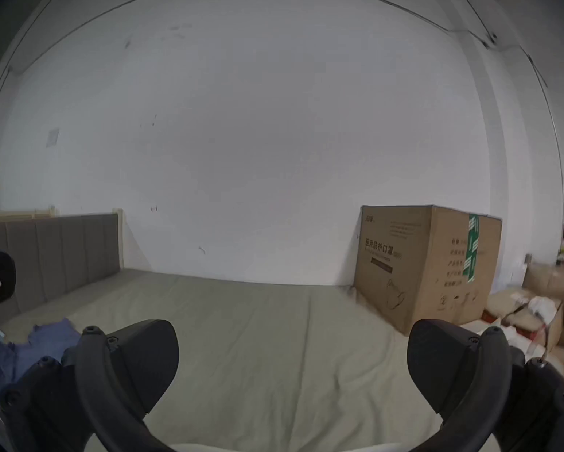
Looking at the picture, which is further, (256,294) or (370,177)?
(370,177)

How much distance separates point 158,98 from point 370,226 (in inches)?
61.73

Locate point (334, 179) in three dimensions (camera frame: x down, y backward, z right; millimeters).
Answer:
(-275, -1168, 309)

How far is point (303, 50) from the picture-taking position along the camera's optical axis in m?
1.089

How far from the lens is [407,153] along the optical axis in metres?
1.172

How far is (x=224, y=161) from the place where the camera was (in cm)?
112.3

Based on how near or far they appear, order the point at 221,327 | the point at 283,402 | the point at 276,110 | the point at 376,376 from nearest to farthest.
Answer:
1. the point at 283,402
2. the point at 376,376
3. the point at 221,327
4. the point at 276,110

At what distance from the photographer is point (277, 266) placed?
1.186 meters

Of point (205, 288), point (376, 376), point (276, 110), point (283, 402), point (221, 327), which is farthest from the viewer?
point (276, 110)

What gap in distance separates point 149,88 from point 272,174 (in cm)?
110.9

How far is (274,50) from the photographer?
42.56 inches

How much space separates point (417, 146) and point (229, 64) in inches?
54.92

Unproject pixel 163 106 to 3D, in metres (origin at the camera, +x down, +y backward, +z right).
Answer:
(-0.771, -1.068, -0.777)

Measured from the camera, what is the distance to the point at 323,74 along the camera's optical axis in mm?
1108

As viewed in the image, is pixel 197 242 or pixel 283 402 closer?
pixel 283 402

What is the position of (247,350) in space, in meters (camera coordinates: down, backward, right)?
(0.373, -0.546, -0.107)

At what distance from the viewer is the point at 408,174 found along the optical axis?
3.894 feet

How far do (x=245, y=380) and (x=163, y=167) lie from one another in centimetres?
118.4

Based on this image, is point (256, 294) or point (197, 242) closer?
point (256, 294)

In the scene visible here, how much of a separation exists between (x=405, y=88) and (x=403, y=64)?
0.864 feet

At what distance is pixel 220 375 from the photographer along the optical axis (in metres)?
0.426

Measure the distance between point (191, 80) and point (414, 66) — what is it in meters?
1.690

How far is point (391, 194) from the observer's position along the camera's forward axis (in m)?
1.193
